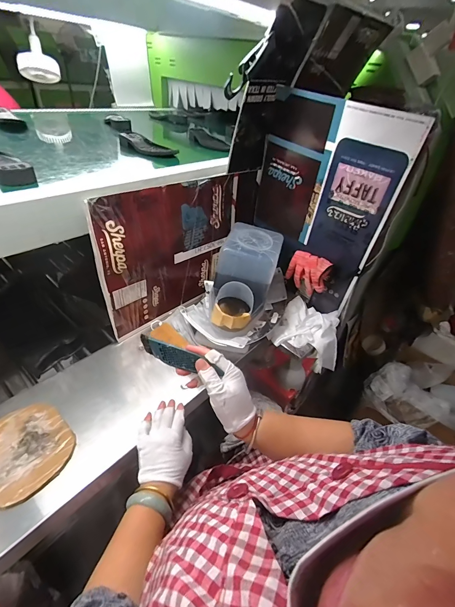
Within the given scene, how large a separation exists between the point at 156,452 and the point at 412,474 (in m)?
0.372

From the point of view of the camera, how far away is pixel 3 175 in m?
0.512

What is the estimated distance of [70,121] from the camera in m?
1.356

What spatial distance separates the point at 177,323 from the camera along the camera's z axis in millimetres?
743

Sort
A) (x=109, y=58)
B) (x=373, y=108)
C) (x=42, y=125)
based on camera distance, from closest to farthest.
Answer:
(x=373, y=108) → (x=42, y=125) → (x=109, y=58)

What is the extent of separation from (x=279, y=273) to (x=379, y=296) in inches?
24.12

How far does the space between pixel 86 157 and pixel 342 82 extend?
704 mm

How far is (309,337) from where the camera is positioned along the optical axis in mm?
712

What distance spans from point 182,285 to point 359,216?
44.4 cm

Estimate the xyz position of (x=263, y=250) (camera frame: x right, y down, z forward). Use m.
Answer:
(0.082, -0.121, 0.673)

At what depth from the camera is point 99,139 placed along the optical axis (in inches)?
56.21

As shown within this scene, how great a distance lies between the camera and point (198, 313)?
2.315 feet

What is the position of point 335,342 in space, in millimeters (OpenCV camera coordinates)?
(262, 94, 725)

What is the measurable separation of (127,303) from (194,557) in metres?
0.502

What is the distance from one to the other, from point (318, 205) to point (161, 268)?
38.6cm

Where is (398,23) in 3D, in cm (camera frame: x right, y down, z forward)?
(47.4, -77.6, 82.6)

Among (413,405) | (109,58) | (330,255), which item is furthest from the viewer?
(109,58)

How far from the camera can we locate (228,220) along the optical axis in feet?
2.554

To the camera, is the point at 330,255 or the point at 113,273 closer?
the point at 113,273

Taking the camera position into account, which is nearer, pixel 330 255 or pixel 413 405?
pixel 330 255

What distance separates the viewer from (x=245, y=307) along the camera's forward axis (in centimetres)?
70.2

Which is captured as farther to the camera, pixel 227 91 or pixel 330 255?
pixel 330 255

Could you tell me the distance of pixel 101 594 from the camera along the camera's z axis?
0.321 meters
